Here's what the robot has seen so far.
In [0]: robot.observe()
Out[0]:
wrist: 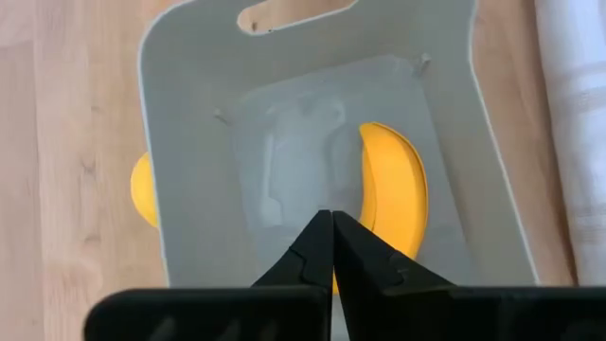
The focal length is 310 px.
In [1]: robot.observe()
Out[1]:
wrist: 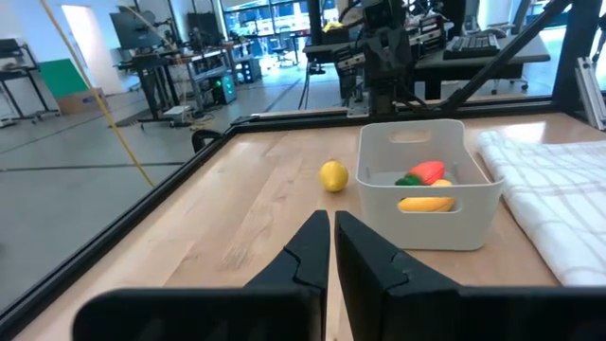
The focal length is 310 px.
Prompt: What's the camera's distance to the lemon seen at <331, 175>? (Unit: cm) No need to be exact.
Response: 43cm.

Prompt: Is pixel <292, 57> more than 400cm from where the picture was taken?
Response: Yep.

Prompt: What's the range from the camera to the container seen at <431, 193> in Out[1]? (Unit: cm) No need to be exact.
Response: 28cm.

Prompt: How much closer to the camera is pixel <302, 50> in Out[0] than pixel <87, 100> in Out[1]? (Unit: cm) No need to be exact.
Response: 559cm.

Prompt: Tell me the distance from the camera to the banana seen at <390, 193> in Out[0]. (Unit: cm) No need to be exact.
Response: 15cm.

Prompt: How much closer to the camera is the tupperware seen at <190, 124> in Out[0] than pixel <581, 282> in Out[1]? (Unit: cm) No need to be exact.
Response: 9cm.

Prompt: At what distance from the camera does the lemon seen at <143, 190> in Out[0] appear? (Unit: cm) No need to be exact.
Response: 17cm.

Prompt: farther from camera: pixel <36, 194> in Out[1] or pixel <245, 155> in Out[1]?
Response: Pixel <36, 194> in Out[1].

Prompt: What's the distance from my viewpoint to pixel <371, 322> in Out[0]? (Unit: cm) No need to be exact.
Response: 6cm.

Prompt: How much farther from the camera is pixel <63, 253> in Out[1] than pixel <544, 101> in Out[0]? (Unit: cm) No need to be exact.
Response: 173cm.

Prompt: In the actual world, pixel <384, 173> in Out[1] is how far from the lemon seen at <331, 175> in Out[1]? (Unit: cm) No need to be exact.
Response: 10cm.

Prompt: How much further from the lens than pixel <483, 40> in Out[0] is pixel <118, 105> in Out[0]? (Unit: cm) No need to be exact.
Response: 3cm.

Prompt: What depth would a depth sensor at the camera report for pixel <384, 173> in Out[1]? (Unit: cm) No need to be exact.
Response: 48cm.

